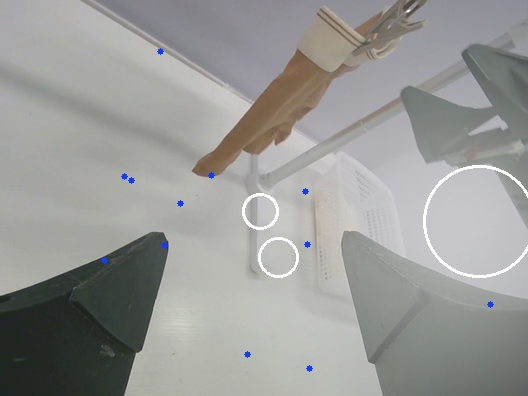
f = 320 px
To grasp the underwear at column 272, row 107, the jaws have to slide right.
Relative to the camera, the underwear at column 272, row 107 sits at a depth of 317 millimeters.
